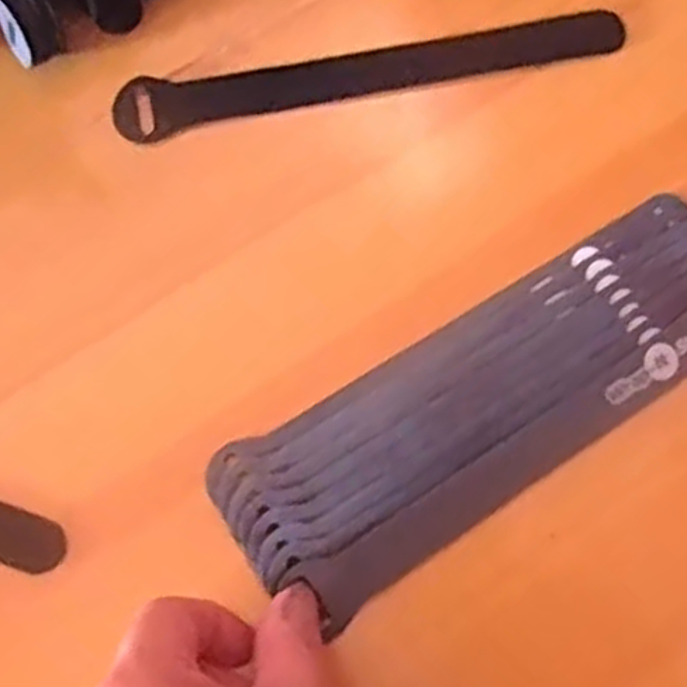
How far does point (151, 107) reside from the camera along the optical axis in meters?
0.393

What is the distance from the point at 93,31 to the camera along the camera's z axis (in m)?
0.406

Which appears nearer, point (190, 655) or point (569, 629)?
point (190, 655)

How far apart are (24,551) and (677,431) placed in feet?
0.772

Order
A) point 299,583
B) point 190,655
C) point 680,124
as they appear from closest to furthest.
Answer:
1. point 190,655
2. point 299,583
3. point 680,124

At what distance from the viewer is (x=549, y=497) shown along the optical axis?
0.362 metres

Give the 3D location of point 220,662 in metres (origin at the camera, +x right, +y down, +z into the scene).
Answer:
(-0.039, 0.102, 0.324)

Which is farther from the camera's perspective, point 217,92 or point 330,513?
point 217,92

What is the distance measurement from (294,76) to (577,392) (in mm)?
165

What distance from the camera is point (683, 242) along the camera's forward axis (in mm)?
359

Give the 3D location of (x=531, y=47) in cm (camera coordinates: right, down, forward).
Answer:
(7.5, -11.7, 39.4)

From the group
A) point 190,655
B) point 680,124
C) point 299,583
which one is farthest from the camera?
point 680,124

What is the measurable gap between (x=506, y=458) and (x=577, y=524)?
45 millimetres

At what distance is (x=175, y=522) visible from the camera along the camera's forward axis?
14.04 inches

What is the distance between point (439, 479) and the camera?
33.7 cm

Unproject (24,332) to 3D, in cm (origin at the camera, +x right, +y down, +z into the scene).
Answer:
(-11.7, -0.4, 38.0)

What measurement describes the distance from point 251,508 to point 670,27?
24.8 cm

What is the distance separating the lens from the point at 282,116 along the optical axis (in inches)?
15.42

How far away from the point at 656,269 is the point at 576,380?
53 mm

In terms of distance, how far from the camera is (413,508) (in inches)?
13.30

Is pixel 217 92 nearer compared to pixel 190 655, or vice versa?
pixel 190 655

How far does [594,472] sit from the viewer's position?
36.3 centimetres

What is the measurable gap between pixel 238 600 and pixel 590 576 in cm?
12.5
